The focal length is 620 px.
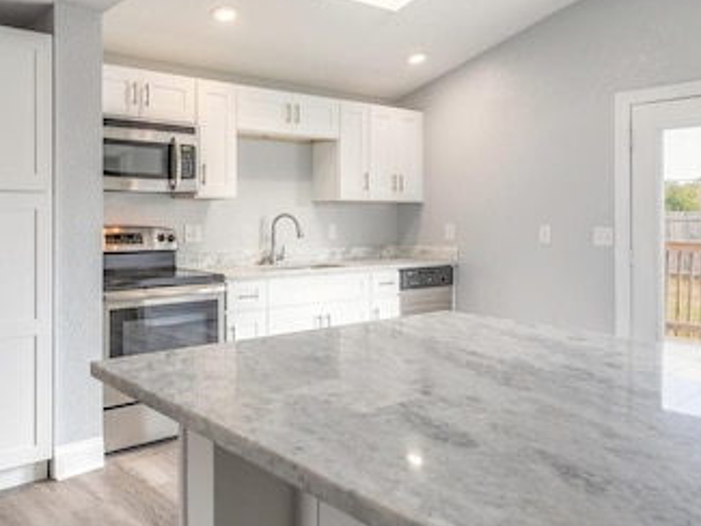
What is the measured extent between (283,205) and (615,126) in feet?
7.36

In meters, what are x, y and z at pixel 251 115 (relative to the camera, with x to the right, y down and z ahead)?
(-0.66, -0.97, 3.94)

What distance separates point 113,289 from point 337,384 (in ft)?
7.49

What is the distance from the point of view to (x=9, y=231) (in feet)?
8.61

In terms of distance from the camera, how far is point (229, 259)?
4235mm

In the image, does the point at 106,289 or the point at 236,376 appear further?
the point at 106,289

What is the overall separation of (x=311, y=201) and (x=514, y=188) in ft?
4.79

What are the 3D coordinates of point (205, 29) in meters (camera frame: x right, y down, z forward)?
(-0.88, -1.41, 3.57)

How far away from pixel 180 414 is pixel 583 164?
382cm

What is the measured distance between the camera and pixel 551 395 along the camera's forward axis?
3.73 feet

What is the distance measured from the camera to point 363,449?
855 mm

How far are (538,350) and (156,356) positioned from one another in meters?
0.85

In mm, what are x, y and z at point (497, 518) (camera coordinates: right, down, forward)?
(144, 258, 689)

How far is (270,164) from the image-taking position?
14.6ft

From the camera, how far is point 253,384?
112 cm

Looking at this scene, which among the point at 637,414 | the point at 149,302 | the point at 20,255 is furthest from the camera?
the point at 149,302

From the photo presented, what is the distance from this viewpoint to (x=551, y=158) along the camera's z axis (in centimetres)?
441

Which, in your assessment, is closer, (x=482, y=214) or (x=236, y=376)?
(x=236, y=376)

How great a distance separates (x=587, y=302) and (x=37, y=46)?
3.60 metres

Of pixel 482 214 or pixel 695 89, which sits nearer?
pixel 695 89

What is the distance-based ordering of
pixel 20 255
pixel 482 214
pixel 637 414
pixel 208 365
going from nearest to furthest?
pixel 637 414
pixel 208 365
pixel 20 255
pixel 482 214

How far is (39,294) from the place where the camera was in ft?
8.98

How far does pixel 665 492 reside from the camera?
765 mm
